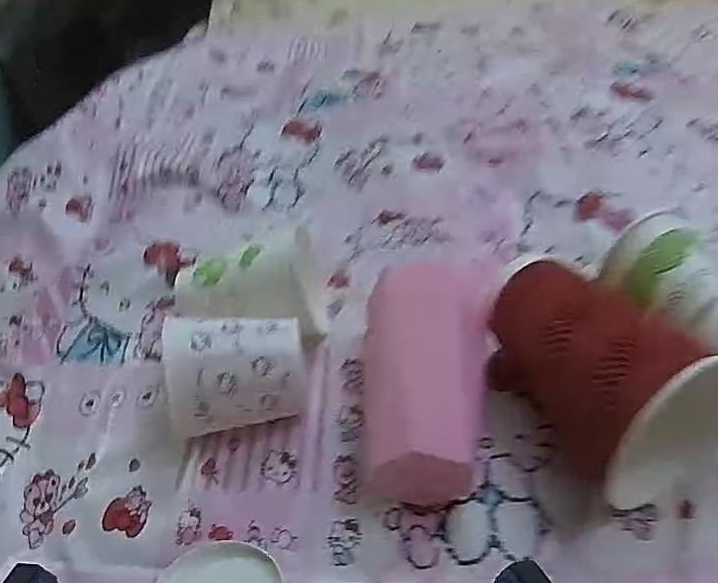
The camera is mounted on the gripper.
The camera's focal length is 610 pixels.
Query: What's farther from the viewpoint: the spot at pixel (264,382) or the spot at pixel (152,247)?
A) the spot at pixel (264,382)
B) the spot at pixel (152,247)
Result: B)
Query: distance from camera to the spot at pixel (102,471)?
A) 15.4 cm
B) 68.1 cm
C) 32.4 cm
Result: C)
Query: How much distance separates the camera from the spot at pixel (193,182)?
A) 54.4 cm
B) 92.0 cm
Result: A)
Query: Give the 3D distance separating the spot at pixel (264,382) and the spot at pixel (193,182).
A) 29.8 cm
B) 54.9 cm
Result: A)
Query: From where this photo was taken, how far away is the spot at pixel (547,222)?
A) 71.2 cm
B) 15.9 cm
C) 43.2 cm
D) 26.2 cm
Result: C)
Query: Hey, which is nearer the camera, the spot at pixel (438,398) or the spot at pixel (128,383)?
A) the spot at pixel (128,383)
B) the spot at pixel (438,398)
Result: B)
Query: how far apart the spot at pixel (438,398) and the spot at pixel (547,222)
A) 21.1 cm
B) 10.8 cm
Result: A)
